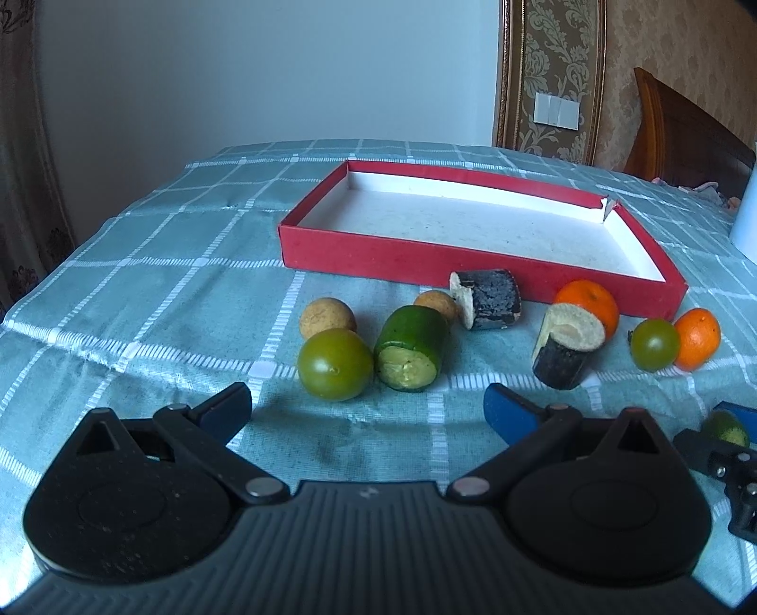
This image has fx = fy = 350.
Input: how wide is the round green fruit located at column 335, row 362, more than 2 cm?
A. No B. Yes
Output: B
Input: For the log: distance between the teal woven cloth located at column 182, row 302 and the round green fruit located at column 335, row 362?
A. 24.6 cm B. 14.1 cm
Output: B
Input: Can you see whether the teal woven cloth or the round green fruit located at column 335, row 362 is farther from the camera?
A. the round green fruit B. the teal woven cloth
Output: B
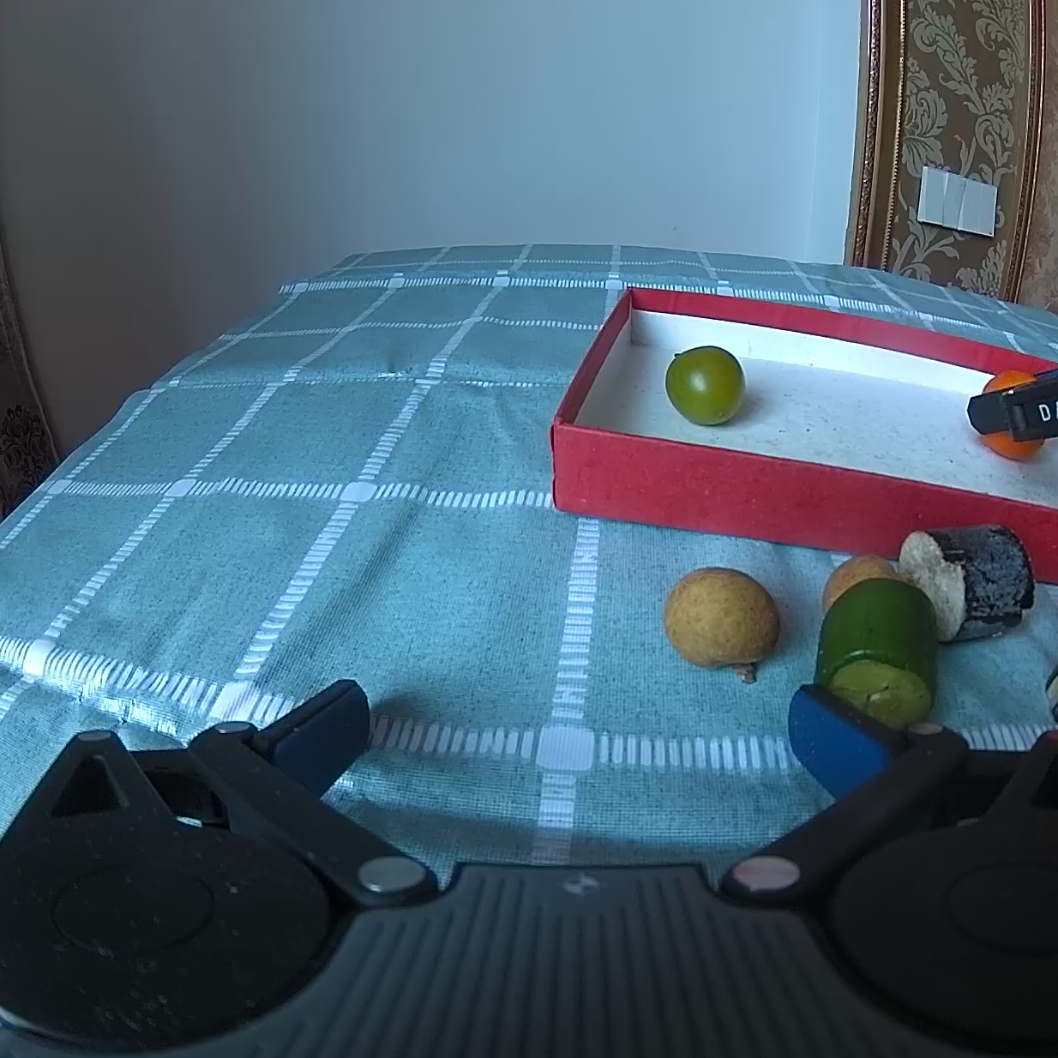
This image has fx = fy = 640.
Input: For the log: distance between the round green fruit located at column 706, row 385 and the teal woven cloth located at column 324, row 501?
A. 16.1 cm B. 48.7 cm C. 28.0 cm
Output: A
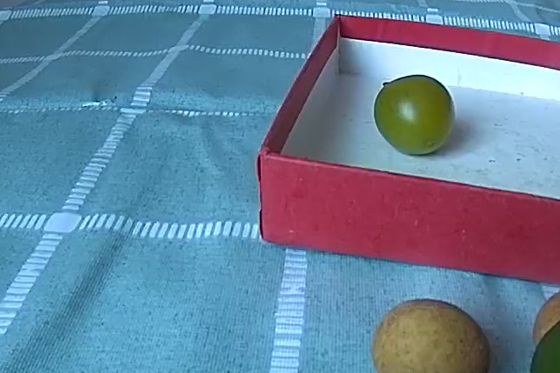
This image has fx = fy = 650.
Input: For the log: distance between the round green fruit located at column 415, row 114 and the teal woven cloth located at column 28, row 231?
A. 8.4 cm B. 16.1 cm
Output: B
